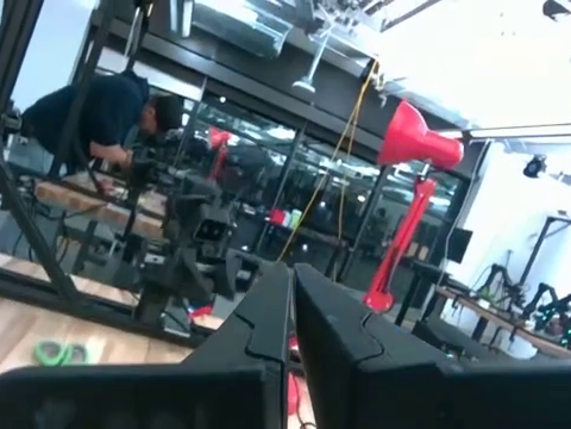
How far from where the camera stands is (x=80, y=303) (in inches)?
26.82

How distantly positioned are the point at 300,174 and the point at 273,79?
1.098 metres

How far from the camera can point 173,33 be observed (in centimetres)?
405.5

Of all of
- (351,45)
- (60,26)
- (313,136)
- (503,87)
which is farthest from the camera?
(313,136)

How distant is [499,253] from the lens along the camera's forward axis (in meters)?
4.274

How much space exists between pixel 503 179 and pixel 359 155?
162.4cm

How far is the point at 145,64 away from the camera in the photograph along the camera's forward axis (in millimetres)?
4044

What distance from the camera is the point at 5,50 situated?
0.589 m

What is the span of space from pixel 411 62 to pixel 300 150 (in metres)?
1.439

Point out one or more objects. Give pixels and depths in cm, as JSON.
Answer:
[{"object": "person", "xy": [111, 109], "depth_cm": 180.4}]

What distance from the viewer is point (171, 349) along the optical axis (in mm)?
695

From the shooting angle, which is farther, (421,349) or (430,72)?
(430,72)

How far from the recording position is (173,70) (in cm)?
410.8

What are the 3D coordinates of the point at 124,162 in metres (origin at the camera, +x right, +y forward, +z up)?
(-0.782, 1.837, 0.251)

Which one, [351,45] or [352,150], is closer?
[351,45]

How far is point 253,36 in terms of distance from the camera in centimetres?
403.3

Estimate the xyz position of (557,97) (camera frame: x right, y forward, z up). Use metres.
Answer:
(2.373, 3.502, 1.025)

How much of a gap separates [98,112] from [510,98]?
146.60 inches
